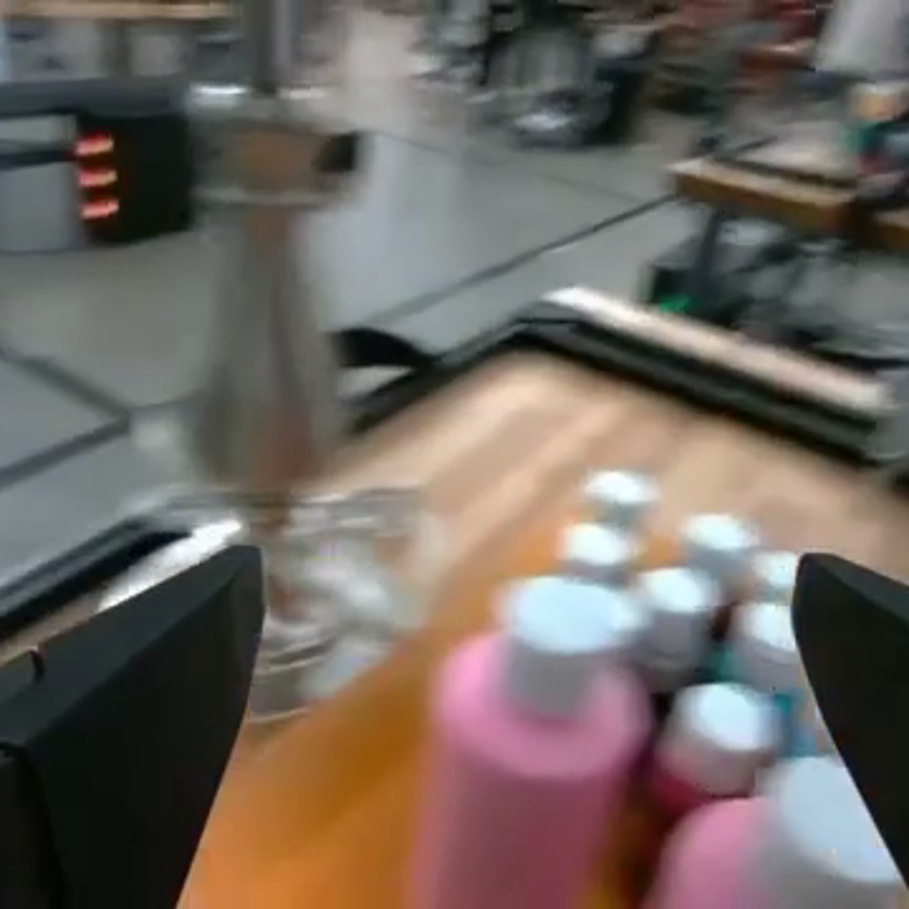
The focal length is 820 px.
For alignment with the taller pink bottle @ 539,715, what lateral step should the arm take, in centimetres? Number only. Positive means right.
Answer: +0.9
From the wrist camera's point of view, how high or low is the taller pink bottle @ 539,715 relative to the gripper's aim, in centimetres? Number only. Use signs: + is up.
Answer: -6.5
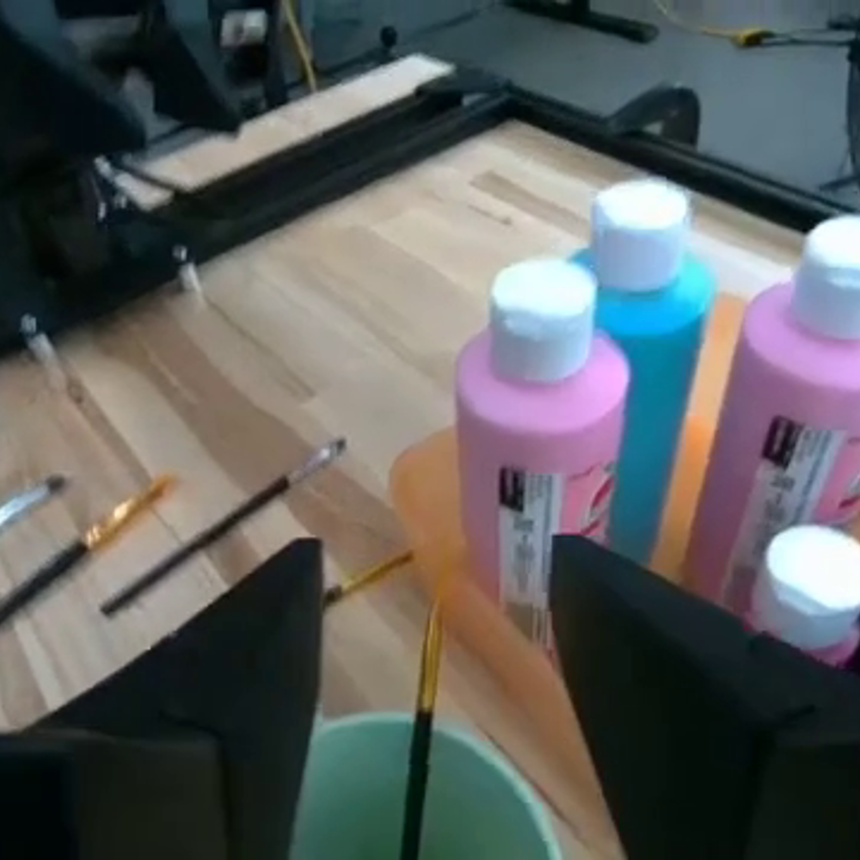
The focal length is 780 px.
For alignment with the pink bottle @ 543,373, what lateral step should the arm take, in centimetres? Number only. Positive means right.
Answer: +3.3
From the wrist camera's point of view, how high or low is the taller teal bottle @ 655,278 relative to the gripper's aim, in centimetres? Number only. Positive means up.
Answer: +1.7
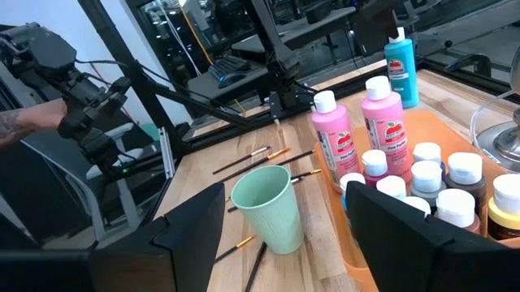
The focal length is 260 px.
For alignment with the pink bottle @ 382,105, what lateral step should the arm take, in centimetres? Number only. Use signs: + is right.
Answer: +13.6
